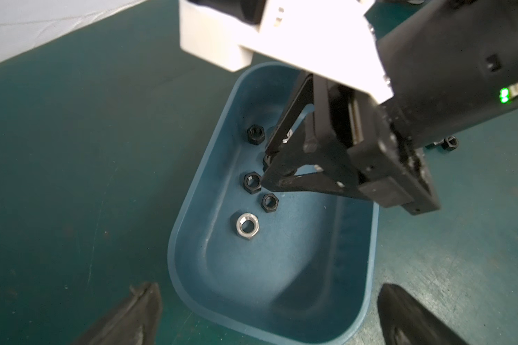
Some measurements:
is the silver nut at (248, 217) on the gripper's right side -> No.
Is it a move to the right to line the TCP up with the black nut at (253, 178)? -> No.
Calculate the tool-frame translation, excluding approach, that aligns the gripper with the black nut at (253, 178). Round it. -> It's 2 centimetres to the left and 5 centimetres down.
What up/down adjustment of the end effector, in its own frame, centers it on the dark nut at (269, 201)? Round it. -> The TCP, moving up or down in gripper coordinates to center on the dark nut at (269, 201), needs to go 6 centimetres down.
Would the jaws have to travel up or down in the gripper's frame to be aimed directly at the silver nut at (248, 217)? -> The gripper should go down.
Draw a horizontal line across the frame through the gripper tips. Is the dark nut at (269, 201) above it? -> Yes.
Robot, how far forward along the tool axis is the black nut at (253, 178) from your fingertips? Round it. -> The black nut at (253, 178) is 17 centimetres ahead.
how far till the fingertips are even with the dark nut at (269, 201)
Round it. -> 15 centimetres more.
